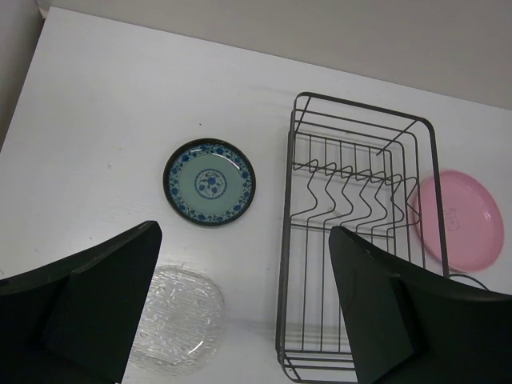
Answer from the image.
Would the dish rack at 360,159 be on the left or right hand side of a person looking over the camera's shoulder?
A) right B) left

A)

If the dish rack at 360,159 slid sideways at a constant speed, which way, right or left, would get it out of the photo later?
A) left B) right

A)

